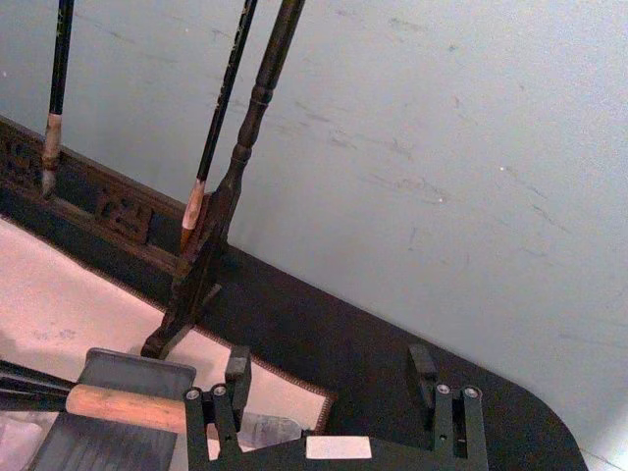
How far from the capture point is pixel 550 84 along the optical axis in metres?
0.335

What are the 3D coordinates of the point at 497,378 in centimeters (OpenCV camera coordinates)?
(20.6, 15.8, 42.4)

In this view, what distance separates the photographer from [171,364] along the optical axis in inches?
9.10

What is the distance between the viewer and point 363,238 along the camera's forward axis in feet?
1.415

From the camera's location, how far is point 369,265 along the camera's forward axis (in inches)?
17.32

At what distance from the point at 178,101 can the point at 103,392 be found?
1.113 feet

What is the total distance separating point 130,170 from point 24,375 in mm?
337

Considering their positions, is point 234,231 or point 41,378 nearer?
point 41,378

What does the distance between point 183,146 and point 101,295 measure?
204mm

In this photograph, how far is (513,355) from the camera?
1.410 ft

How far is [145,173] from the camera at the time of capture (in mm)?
479

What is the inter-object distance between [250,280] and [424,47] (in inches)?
11.35

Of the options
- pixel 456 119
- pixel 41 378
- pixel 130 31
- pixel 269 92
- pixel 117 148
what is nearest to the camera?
pixel 41 378

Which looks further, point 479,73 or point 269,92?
point 479,73

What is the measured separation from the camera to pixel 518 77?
1.114 ft

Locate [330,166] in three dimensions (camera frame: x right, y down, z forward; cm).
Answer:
(2.0, -7.4, 41.3)

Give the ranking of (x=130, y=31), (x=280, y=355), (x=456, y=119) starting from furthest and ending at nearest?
(x=130, y=31) > (x=456, y=119) > (x=280, y=355)

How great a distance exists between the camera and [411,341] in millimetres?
429

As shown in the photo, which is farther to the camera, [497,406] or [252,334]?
[497,406]

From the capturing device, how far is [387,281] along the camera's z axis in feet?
1.445

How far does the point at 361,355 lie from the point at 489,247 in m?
0.172

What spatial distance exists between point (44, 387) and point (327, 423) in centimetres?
19.4

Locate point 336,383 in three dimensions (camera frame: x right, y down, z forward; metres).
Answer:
(0.021, 0.130, 0.339)
